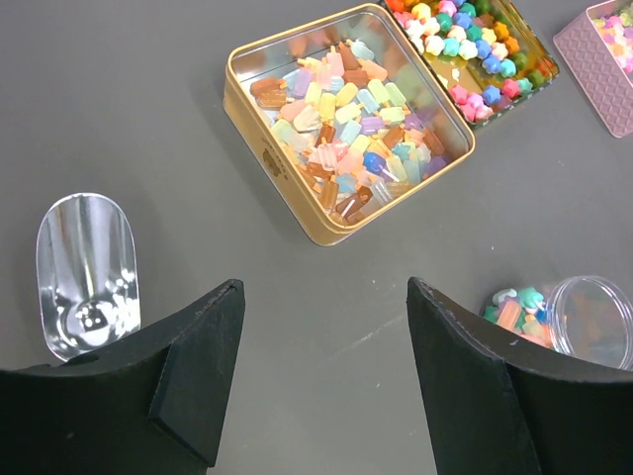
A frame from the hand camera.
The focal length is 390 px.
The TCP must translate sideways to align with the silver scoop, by 6.3 in to the left.
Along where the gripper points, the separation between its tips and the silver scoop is 2.9 in.
